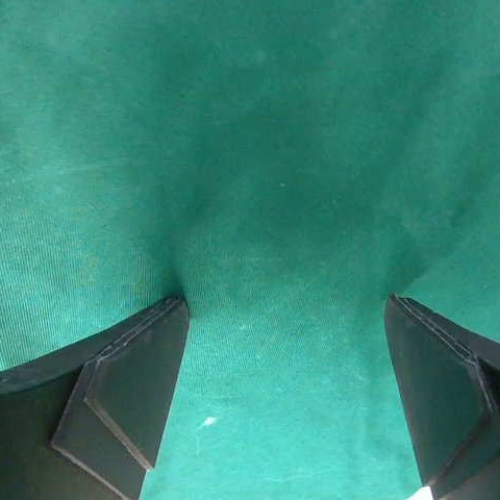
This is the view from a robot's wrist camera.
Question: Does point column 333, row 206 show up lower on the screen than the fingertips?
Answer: no

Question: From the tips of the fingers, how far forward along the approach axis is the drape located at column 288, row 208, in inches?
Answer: 0.4 inches

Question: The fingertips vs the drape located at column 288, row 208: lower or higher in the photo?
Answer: lower

